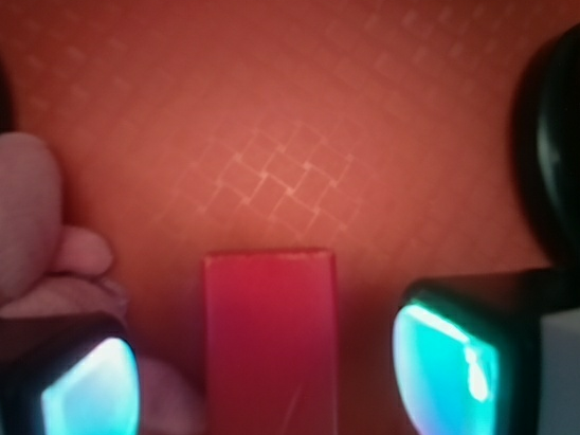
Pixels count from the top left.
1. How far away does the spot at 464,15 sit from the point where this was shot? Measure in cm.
10.0 cm or so.
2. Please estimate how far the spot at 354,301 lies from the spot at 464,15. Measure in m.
Roughly 0.090 m.
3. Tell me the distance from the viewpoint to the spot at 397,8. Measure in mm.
Looks like 97 mm.
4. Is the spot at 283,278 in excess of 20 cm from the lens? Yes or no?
No
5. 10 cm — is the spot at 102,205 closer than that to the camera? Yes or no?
Yes
